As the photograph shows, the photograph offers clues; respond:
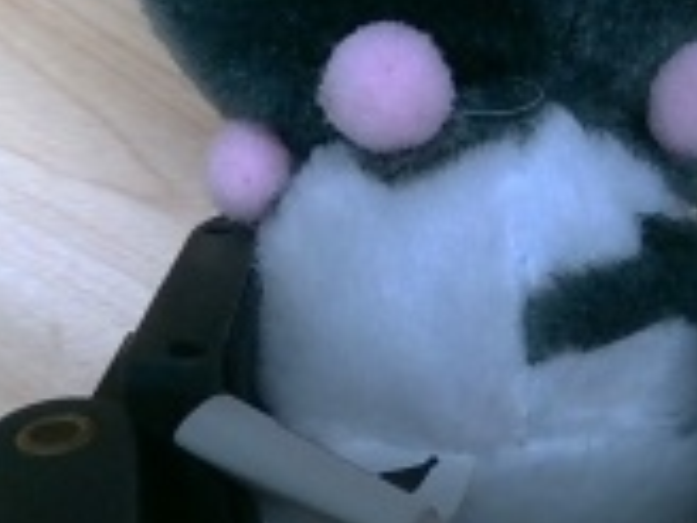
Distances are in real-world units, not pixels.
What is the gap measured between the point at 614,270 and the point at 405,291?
1.7 cm

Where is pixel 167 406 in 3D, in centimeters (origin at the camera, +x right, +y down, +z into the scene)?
(-1.4, 1.1, 7.4)

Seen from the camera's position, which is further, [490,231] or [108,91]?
[108,91]

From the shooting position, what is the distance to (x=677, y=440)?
3.07 inches

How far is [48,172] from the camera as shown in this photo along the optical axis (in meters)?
0.149

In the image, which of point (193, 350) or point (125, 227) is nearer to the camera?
point (193, 350)

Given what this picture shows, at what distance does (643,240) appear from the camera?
0.239ft

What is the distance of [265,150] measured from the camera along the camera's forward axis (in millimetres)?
79

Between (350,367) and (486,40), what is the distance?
0.094 feet

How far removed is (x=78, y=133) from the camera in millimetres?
148

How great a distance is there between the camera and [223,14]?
73 millimetres

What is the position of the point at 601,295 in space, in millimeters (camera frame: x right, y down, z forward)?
(20, 3, 72)

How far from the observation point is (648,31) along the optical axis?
2.73 inches

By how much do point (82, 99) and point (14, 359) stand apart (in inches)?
1.71

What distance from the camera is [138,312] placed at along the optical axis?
0.149 m

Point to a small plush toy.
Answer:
[490, 57]

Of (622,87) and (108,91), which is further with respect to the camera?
(108,91)

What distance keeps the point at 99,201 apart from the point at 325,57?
0.086 m
